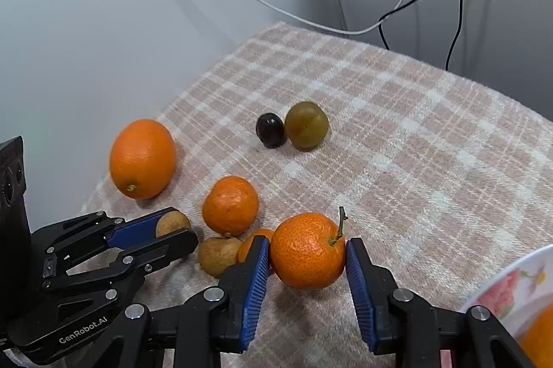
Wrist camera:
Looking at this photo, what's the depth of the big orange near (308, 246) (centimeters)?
About 11.0 cm.

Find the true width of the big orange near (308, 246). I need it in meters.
About 0.034 m.

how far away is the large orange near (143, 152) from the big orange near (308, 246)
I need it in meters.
About 0.163 m.

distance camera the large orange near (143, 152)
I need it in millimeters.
About 188 mm.

